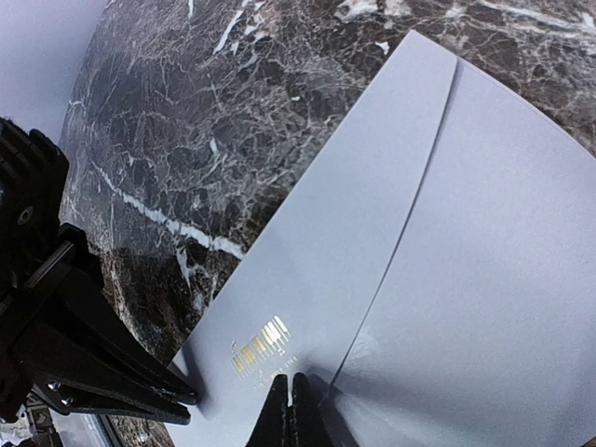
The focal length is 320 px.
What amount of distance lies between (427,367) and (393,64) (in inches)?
3.34

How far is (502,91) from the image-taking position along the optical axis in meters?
0.063

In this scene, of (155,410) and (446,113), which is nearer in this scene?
(446,113)

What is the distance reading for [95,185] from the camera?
0.808 ft

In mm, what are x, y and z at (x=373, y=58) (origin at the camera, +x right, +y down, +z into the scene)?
(26, -51, 87)

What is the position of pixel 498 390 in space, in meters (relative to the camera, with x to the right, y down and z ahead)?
(0.051, 0.041, 0.059)

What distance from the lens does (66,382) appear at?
95 millimetres

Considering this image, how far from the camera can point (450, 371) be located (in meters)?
0.068

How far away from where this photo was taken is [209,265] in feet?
0.427

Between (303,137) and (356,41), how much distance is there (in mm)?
37

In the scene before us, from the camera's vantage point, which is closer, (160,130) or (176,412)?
(176,412)

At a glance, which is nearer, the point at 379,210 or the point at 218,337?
the point at 379,210

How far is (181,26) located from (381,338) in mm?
203

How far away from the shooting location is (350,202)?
0.090 m

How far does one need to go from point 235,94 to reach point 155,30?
139 mm

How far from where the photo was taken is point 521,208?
0.199ft

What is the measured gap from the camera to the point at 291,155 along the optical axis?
10.5 centimetres

